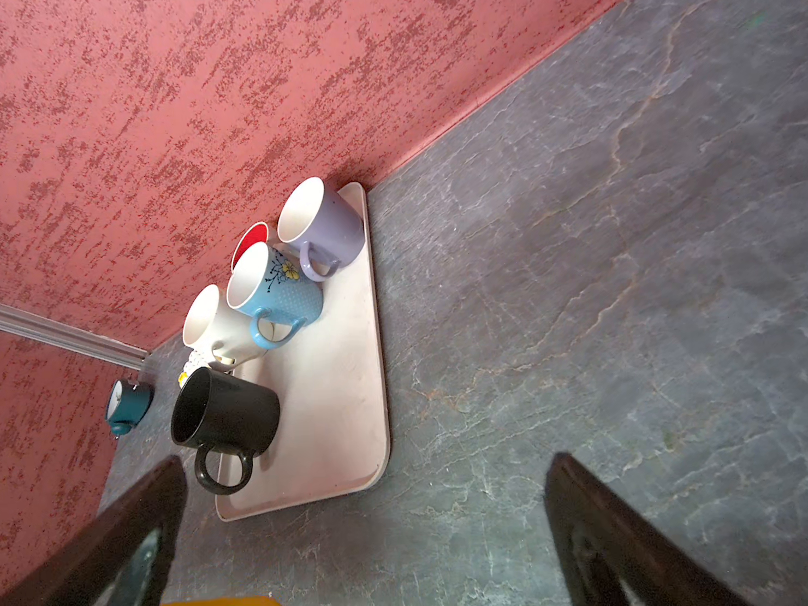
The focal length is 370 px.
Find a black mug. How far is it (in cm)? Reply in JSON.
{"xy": [226, 411], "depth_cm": 40.3}
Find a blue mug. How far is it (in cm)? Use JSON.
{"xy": [269, 290], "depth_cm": 42.0}
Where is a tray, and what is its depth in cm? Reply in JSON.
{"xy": [324, 459], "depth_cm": 38.1}
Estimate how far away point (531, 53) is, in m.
0.429
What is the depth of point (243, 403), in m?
0.421
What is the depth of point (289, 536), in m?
0.373
